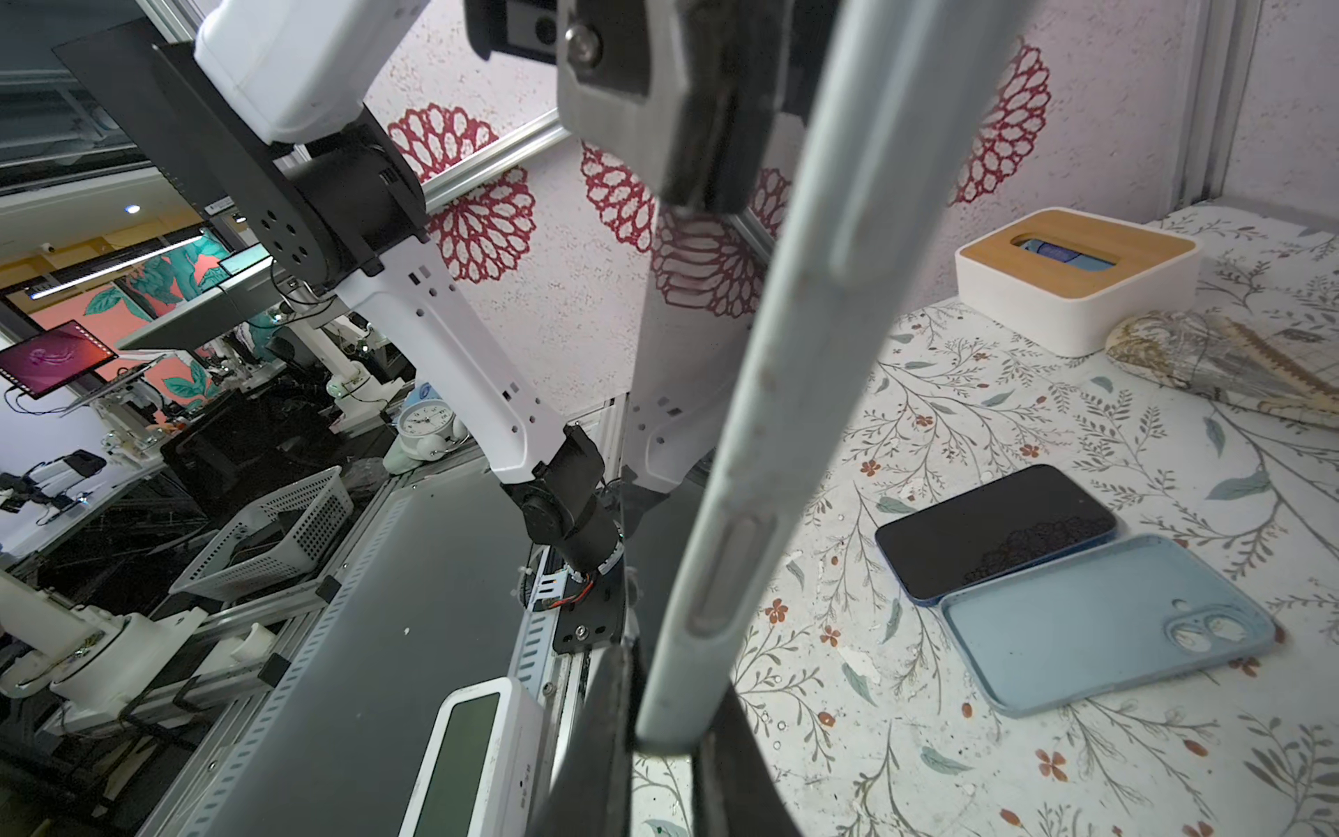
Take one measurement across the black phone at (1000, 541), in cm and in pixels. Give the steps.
Actual size ≈ 6.8 cm
Endpoints: (980, 487), (1011, 571)
Size in pixels = sqrt((1011 - 980)^2 + (571 - 487)^2) = 90 px
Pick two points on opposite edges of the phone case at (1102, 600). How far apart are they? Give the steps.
Actual size ≈ 8.3 cm
Endpoints: (1089, 550), (1125, 687)
Size in pixels = sqrt((1125 - 1089)^2 + (687 - 550)^2) = 142 px
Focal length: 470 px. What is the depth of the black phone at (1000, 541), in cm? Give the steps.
Depth = focal length * actual size / size in pixels = 470 * 6.8 / 90 = 35.5 cm
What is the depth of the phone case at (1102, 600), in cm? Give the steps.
Depth = focal length * actual size / size in pixels = 470 * 8.3 / 142 = 27.5 cm
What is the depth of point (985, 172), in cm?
58.8
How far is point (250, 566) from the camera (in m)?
0.99
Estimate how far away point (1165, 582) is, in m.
0.29
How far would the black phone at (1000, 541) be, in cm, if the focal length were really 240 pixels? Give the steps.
Depth = focal length * actual size / size in pixels = 240 * 6.8 / 90 = 18.1 cm
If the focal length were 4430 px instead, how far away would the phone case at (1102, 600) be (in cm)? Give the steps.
Depth = focal length * actual size / size in pixels = 4430 * 8.3 / 142 = 258.9 cm
